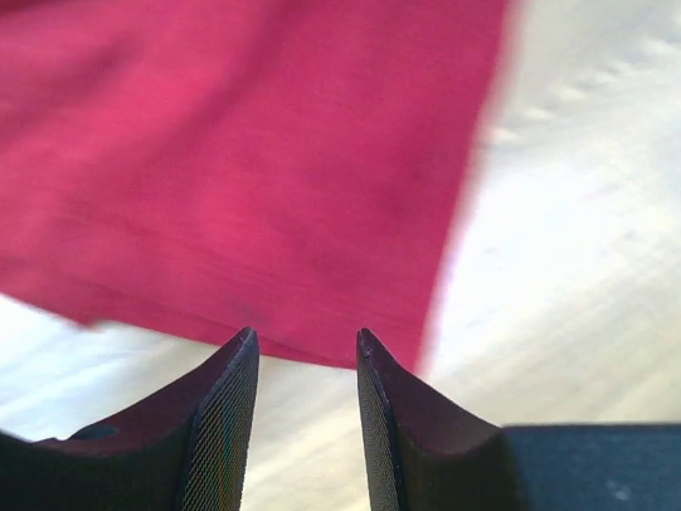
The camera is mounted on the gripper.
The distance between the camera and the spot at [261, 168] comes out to 19.0 cm.
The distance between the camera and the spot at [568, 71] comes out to 21.9 cm.
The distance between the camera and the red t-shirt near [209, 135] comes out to 18.5 cm.
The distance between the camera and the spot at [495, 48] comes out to 20.9 cm.
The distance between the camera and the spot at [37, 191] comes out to 17.4 cm.
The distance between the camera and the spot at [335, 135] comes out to 19.5 cm.
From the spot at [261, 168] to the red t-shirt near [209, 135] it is 2.2 cm.
